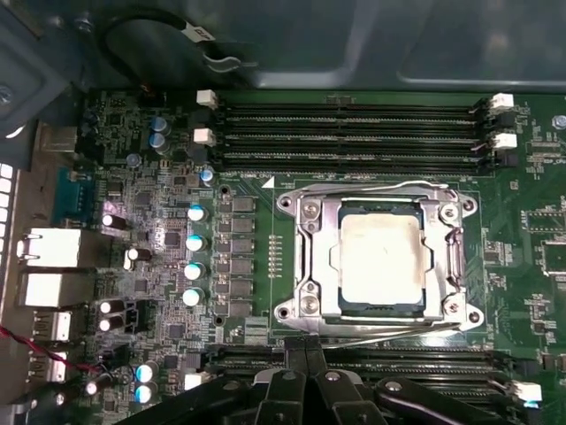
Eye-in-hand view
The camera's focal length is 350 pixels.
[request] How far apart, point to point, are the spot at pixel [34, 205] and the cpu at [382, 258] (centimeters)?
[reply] 16.4
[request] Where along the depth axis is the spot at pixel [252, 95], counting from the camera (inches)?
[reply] 7.5
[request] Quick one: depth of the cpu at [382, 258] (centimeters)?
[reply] 17.0
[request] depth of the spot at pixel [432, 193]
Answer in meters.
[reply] 0.178
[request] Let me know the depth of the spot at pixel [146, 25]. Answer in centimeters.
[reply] 14.4
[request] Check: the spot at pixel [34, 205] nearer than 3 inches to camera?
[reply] no
